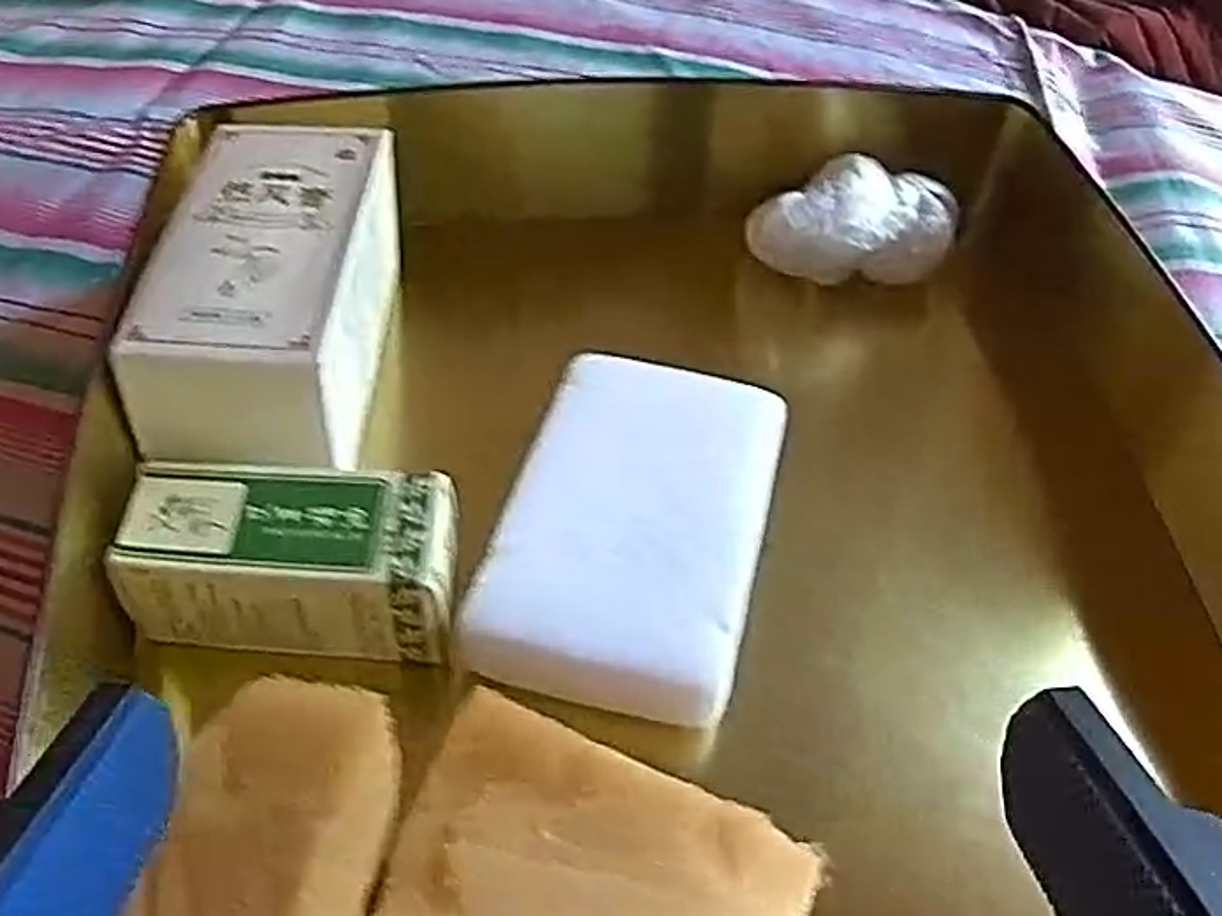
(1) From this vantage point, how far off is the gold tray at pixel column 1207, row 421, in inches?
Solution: In camera coordinates, the gold tray at pixel column 1207, row 421 has a depth of 9.9 in.
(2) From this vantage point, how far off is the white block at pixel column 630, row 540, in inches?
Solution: In camera coordinates, the white block at pixel column 630, row 540 has a depth of 9.2 in.
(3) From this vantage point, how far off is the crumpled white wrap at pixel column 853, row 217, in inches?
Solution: In camera coordinates, the crumpled white wrap at pixel column 853, row 217 has a depth of 12.1 in.
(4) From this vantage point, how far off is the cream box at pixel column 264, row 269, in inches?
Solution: In camera coordinates, the cream box at pixel column 264, row 269 has a depth of 9.7 in.
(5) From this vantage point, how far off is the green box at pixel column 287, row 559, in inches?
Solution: In camera coordinates, the green box at pixel column 287, row 559 has a depth of 8.2 in.
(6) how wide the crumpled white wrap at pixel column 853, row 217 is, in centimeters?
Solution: Side to side, the width of the crumpled white wrap at pixel column 853, row 217 is about 3.8 cm.
